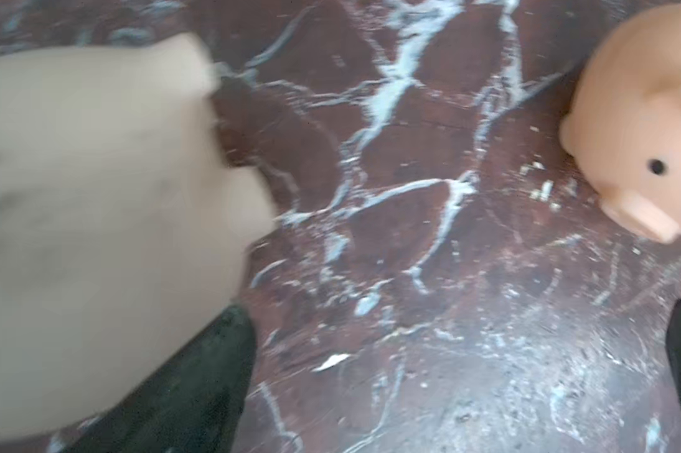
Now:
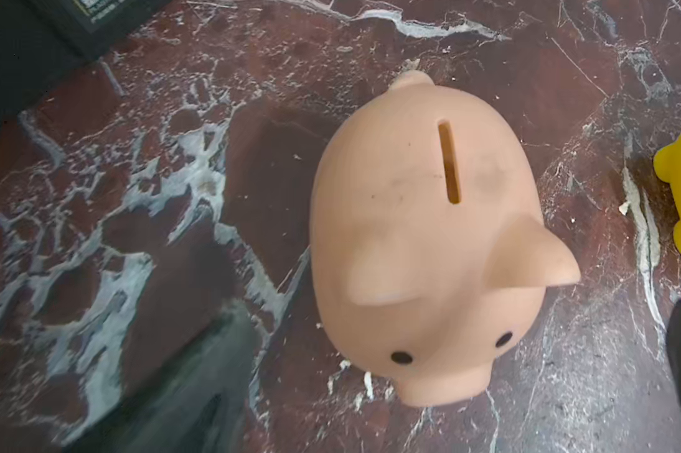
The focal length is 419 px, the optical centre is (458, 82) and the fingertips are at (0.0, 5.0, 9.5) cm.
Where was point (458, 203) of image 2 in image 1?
out of view
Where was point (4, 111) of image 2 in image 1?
out of view
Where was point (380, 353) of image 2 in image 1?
[640, 154]
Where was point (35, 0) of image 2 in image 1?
out of view
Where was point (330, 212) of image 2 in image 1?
[650, 50]
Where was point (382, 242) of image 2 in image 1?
out of view
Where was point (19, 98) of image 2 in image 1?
out of view
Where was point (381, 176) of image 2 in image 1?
out of view
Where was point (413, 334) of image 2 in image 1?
[677, 157]
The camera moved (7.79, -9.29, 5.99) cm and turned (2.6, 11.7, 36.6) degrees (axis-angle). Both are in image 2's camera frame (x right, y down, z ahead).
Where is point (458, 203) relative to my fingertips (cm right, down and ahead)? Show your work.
Same point in image 1: out of view, so can't triangulate
Estimated depth ≈ 15.1 cm
Right of the camera ≈ 0.0 cm
Down from the camera ≈ 4.1 cm
Offset = (right, down, depth) - fingertips = (0.0, 4.1, 15.1) - (0.0, 5.0, 9.5) = (0.0, -0.9, 5.6) cm
Between the fingers? no
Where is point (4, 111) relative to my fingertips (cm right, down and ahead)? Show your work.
Same point in image 1: out of view, so can't triangulate
Estimated depth ≈ 21.0 cm
Right of the camera ≈ -22.8 cm
Down from the camera ≈ 1.3 cm
Offset = (right, down, depth) - fingertips = (-22.8, 1.3, 21.0) - (0.0, 5.0, 9.5) = (-22.8, -3.7, 11.5) cm
Between the fingers? no
